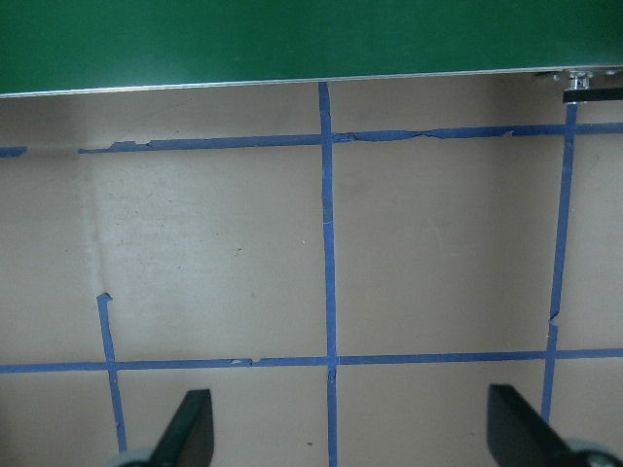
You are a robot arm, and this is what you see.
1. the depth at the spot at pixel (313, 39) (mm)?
around 364 millimetres
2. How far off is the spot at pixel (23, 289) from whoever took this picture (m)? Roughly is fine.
around 0.49 metres
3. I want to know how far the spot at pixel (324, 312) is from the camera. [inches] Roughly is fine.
around 19 inches
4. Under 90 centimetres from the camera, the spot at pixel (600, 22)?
yes
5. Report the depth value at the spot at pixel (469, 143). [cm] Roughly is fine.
around 45 centimetres
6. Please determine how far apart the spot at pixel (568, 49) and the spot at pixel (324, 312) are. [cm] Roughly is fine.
around 33 centimetres
